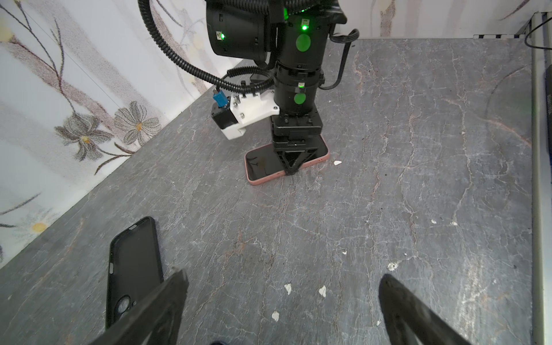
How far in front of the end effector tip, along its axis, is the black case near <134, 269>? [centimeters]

Roughly 14.1 cm ahead of the tips.

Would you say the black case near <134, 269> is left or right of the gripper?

Pretty sure it's left.

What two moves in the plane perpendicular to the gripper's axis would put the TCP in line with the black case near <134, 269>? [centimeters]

The gripper should go 22.4 cm to the left and 17.1 cm down.

